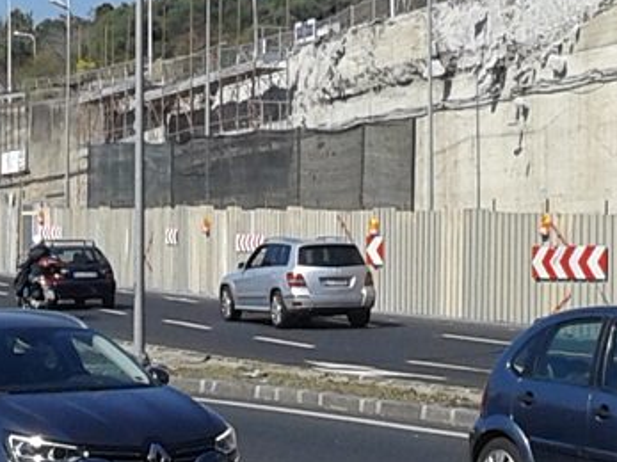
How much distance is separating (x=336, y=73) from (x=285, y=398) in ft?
157

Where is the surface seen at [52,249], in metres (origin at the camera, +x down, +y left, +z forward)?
(0.45, 6.06, 47.46)

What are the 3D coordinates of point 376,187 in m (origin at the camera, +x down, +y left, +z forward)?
(-1.27, -1.97, 58.86)

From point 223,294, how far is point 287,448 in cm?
2459

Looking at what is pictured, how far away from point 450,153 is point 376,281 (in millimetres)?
11181

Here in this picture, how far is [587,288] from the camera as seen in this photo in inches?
1602

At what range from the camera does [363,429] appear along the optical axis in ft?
68.8

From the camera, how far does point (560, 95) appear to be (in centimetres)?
5215

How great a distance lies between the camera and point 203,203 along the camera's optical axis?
68.4m

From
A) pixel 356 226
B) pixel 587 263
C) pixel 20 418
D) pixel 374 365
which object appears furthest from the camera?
pixel 356 226

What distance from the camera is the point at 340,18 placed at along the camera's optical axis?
75.6 meters

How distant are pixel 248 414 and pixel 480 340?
14726 millimetres

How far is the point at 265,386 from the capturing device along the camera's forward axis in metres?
25.0

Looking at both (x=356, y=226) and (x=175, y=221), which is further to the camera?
(x=175, y=221)

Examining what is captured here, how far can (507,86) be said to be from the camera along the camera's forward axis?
56.5 m

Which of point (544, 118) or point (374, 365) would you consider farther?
point (544, 118)

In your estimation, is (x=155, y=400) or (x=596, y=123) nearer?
(x=155, y=400)

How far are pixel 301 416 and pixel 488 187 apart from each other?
113 ft

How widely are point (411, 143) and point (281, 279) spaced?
18.9 m

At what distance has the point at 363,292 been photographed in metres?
41.0

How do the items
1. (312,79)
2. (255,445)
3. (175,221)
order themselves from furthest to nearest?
(312,79) > (175,221) > (255,445)

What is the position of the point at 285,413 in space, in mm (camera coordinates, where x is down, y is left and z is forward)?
(2065, 264, 22929)

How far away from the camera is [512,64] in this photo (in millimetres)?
56761
